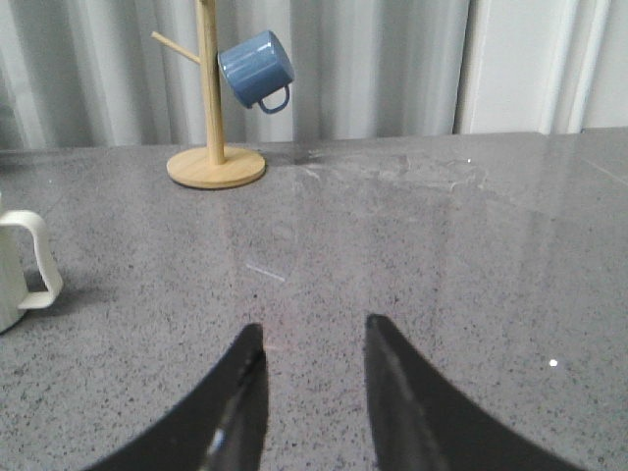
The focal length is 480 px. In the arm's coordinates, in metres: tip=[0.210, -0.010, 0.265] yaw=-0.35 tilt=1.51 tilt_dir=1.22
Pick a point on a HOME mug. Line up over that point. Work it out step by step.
HOME mug: at (16, 299)
Spot straight below the gripper: below the image
Error right in the image: about -0.224 m
Error up in the image: about 0.207 m
Image right, in the arm's axes = (cos(yaw), sin(yaw)) = (cos(-0.35), sin(-0.35)) = (0.939, -0.343)
Image up, in the arm's axes = (-sin(yaw), cos(yaw)) = (0.343, 0.939)
Move = error right * image right + error up * image up = -0.224 * (0.939, -0.343) + 0.207 * (0.343, 0.939) = (-0.139, 0.271) m
Goal = tip + move = (0.210, -0.010) + (-0.139, 0.271) = (0.071, 0.261) m
Distance to move = sqrt((-0.139)^2 + 0.271^2) = 0.305 m
Already lined up (within 0.02 m)? 0.305 >= 0.02, so no
